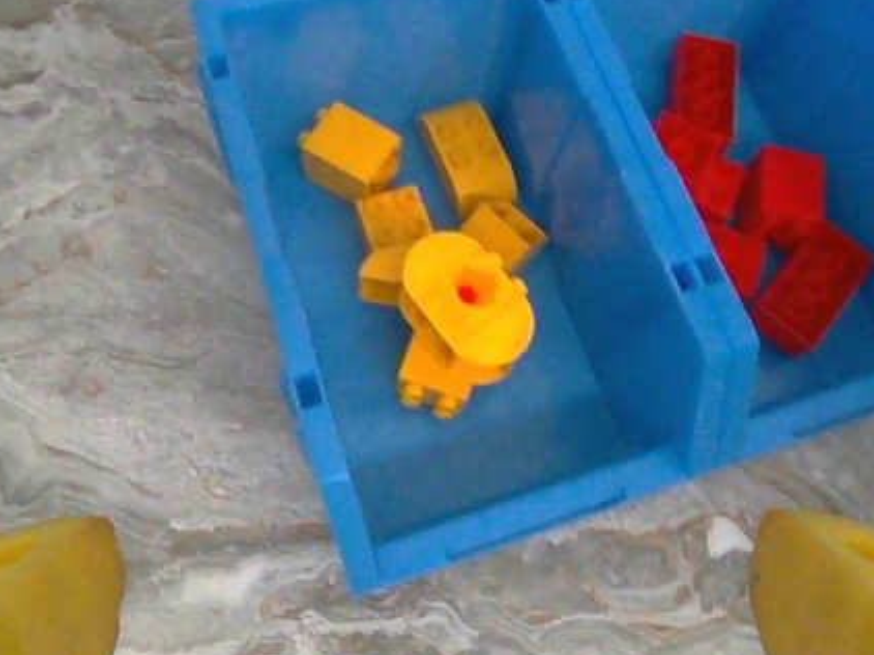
Operator: Keeping the gripper fixed, which way in the image must the yellow brick near 351,150 be moved to line up with it: left or right?
Robot: Right.
Operator: Which horizontal direction in the frame leads the sorted red lego near 823,272 to the yellow brick near 351,150?
Robot: Left.
Operator: Which vertical direction in the frame gets the sorted red lego near 823,272 over to the yellow brick near 351,150?
Robot: Up.
